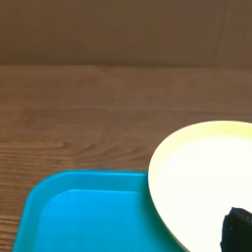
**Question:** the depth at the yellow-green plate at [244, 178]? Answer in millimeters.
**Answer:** The z-distance from the camera to the yellow-green plate at [244, 178] is 337 mm.

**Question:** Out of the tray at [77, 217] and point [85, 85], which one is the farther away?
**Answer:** Checking the tray at [77, 217] against point [85, 85], the farther from the camera turns out to be point [85, 85].

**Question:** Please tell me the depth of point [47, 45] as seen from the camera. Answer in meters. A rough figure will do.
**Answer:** From where the picture was taken, point [47, 45] is about 0.59 m away.

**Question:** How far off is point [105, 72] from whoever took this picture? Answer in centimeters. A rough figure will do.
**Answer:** Point [105, 72] sits 57 cm from the camera.

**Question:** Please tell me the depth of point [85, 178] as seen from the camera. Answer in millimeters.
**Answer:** The distance between the lens and point [85, 178] is 318 mm.

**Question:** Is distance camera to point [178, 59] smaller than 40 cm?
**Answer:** No

